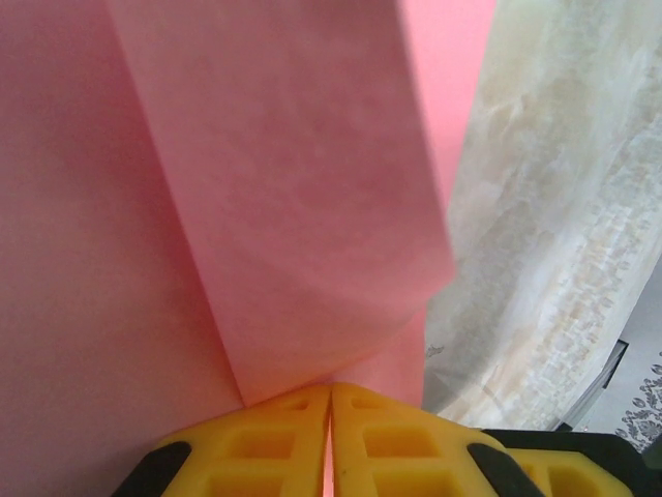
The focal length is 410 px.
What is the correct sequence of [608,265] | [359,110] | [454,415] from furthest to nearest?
[608,265]
[454,415]
[359,110]

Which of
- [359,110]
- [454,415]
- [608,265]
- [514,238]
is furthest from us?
[608,265]

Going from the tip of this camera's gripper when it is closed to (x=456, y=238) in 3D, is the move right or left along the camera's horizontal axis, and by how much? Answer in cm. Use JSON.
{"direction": "right", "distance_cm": 3.3}

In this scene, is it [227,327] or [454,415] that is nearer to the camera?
[227,327]

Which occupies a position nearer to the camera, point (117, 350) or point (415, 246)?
point (117, 350)

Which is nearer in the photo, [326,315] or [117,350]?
[117,350]

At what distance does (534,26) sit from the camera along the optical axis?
90 mm

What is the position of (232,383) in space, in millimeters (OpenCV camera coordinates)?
(-16, 23, 71)

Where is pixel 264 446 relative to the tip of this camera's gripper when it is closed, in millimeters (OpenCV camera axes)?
(-11, -1, -24)

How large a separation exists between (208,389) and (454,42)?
75mm

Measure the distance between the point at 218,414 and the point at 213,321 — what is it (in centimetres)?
2.0

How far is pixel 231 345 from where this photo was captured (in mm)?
68

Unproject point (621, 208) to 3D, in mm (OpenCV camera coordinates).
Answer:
(160, -23, 217)

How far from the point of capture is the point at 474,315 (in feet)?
0.441

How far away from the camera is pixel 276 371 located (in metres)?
0.077

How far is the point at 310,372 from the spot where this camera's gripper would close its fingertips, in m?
0.014

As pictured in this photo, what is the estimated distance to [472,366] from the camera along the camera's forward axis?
153mm

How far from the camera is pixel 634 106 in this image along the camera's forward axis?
162 millimetres

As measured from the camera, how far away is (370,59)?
0.060 meters

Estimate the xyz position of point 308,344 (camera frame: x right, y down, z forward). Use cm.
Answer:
(-0.3, 1.8, 7.9)

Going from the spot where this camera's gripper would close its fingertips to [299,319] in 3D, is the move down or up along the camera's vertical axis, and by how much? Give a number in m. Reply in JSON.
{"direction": "up", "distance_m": 0.022}

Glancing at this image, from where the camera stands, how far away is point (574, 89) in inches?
4.62

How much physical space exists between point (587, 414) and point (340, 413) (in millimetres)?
610

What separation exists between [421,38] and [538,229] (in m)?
0.099

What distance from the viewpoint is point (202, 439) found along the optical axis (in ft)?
0.212

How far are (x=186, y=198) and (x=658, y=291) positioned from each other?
0.651m

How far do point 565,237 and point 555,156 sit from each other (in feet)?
0.181
